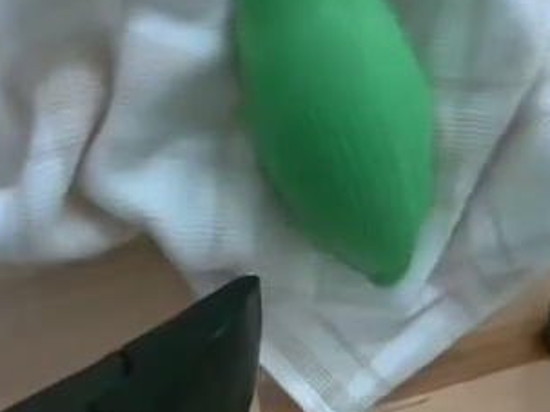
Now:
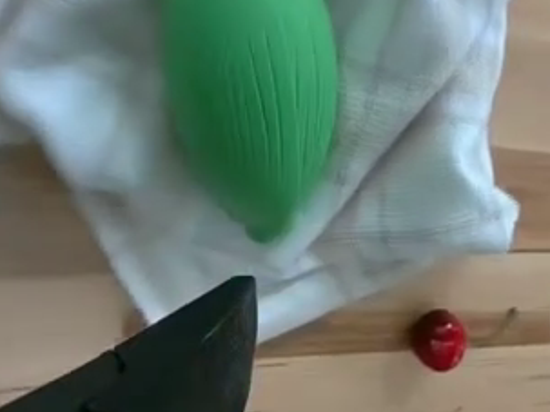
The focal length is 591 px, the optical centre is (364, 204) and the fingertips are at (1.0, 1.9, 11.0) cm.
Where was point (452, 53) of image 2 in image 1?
[536, 46]
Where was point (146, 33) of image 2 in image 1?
[230, 102]
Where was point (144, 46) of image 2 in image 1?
[230, 115]
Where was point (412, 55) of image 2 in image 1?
[497, 58]
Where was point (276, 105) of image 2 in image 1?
[370, 143]
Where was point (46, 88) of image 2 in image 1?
[145, 181]
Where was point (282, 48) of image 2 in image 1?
[365, 82]
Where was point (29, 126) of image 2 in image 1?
[137, 222]
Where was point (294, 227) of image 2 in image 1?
[412, 262]
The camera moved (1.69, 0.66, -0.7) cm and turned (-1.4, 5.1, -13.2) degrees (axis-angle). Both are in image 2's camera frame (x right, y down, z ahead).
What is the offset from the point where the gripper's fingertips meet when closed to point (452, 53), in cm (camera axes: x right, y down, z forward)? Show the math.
Match in image 1: (536, 46)
Lens distortion: small
With the camera's turn undone = (536, 46) rotated by (1.4, -5.1, 13.2) degrees = (514, 71)
Disparity in x = 514 - 452 = 62 px
Pixels from centre = 514 - 364 = 150 px
Depth = (focal length × move right - pixels from centre × move ahead) / disparity = (591 × 1.69 - 150 × (-0.7)) / 62 = (998.79 - (-105)) / 62 = 1103.79 / 62 = 17.8 cm
Right of the camera = (x - centre x) × depth / focal length = (452 - 364) × 17.8 / 591 = 2.7 cm
Down from the camera = (y - centre y) × depth / focal length = (53 - 204) × 17.8 / 591 = -4.5 cm
Offset = (right, down, depth) - fingertips = (2.7, -4.5, 17.8) - (1.0, 1.9, 11.0) = (1.7, -6.4, 6.8) cm
Is that point where the fingertips would close? no
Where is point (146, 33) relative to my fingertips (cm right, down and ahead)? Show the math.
Match in image 1: (230, 102)
Lens distortion: small
With the camera's turn undone = (230, 102) rotated by (1.4, -5.1, 13.2) degrees = (203, 50)
Disparity in x = 203 - 146 = 57 px
Pixels from centre = 203 - 364 = -161 px
Depth = (focal length × move right - pixels from centre × move ahead) / disparity = (591 × 1.69 - (-161) × (-0.7)) / 57 = (998.79 - 112.7) / 57 = 886.09 / 57 = 15.5 cm
Right of the camera = (x - centre x) × depth / focal length = (146 - 364) × 15.5 / 591 = -5.7 cm
Down from the camera = (y - centre y) × depth / focal length = (33 - 204) × 15.5 / 591 = -4.5 cm
Offset = (right, down, depth) - fingertips = (-5.7, -4.5, 15.5) - (1.0, 1.9, 11.0) = (-6.7, -6.4, 4.5) cm
Is that point where the fingertips would close? no
